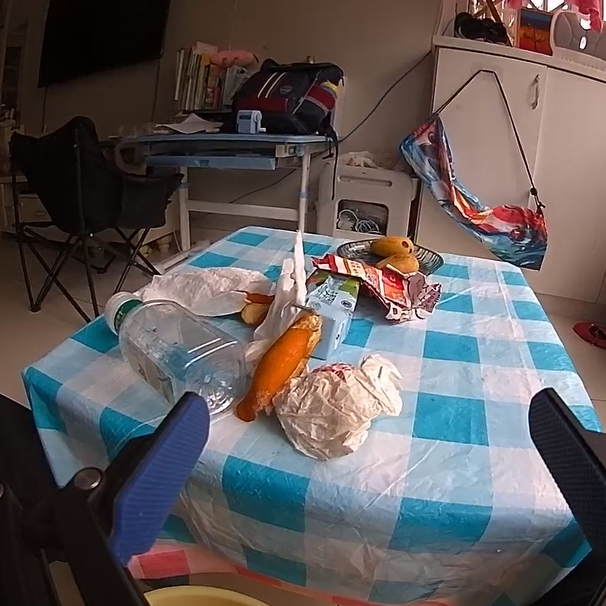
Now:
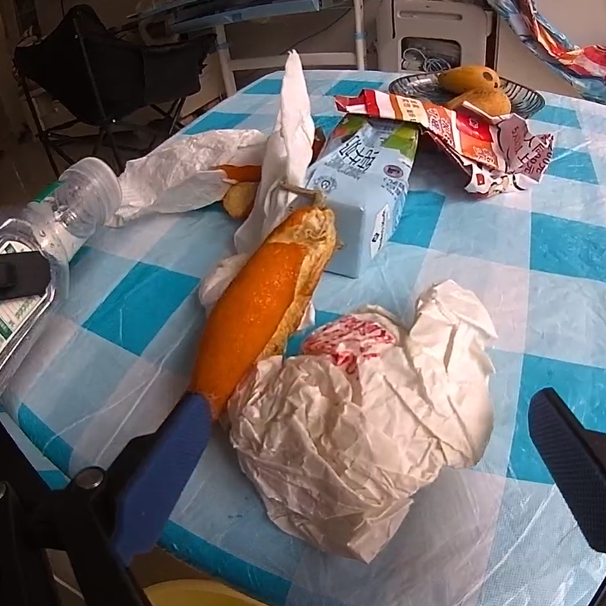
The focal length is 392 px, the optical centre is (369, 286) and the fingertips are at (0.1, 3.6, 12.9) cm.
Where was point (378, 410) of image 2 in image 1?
[354, 387]
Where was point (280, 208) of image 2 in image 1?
[293, 314]
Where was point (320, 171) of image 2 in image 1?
[311, 298]
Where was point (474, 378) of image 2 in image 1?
[391, 386]
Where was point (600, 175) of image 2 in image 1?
[476, 307]
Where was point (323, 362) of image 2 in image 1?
[328, 372]
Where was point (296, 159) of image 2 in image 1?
[301, 291]
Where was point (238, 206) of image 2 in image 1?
[250, 317]
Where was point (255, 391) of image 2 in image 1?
[292, 388]
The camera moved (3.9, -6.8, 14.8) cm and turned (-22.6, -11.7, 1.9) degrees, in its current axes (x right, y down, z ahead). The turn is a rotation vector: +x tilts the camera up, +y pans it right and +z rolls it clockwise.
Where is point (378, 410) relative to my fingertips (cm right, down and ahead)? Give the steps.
Same point in image 1: (354, 387)
Lens distortion: small
Corrected for the turn = (354, 387) rotated by (22.6, 11.7, -1.9) degrees = (436, 229)
Disparity in y = 229 - 410 = -181 px
Pixels from centre = 229 - 286 = -57 px
Depth = (focal length × move down - pixels from centre × move ahead) / disparity = (392 × (-6.8) - (-57) × 14.8) / (-181) = (-2665.6 - (-843.6)) / (-181) = -1822 / (-181) = 10.1 cm
Right of the camera = (x - centre x) × depth / focal length = (378 - 369) × 10.1 / 392 = 0.2 cm
Down from the camera = (y - centre y) × depth / focal length = (410 - 286) × 10.1 / 392 = 3.2 cm
Offset = (right, down, depth) - fingertips = (0.2, 3.2, 10.1) - (0.1, 3.6, 12.9) = (0.1, -0.4, -2.8) cm
Between the fingers? maybe
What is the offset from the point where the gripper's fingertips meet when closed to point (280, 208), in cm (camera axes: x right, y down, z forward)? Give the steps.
Same point in image 1: (293, 314)
Lens distortion: small
Corrected for the turn = (293, 314) rotated by (22.6, 11.7, -1.9) degrees = (372, 156)
Disparity in x = 372 - 280 = 92 px
Pixels from centre = 372 - 369 = 3 px
Depth = (focal length × move right - pixels from centre × move ahead) / disparity = (392 × 3.9 - 3 × 14.8) / 92 = (1528.8 - 44.4) / 92 = 1484.4 / 92 = 16.1 cm
Right of the camera ≈ -3.8 cm
Down from the camera ≈ -3.4 cm
Offset = (right, down, depth) - fingertips = (-3.8, -3.4, 16.1) - (0.1, 3.6, 12.9) = (-3.9, -7.0, 3.2) cm
Between the fingers? no
